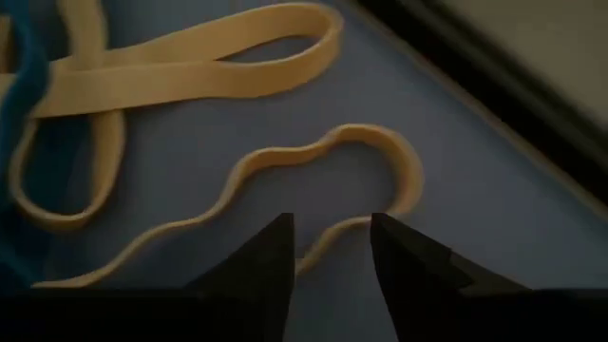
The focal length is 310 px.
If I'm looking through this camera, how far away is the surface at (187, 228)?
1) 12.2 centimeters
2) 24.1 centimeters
1
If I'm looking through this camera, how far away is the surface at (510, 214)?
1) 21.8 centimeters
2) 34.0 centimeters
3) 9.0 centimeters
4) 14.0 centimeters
4
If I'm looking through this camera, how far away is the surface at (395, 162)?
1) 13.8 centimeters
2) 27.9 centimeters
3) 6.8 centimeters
1
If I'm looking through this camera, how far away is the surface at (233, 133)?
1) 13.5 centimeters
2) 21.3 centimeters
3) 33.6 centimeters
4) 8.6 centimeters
1
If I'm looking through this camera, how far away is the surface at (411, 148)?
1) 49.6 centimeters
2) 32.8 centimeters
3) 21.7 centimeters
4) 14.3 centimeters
4
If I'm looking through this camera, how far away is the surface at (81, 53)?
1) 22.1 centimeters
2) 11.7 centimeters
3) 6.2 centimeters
2
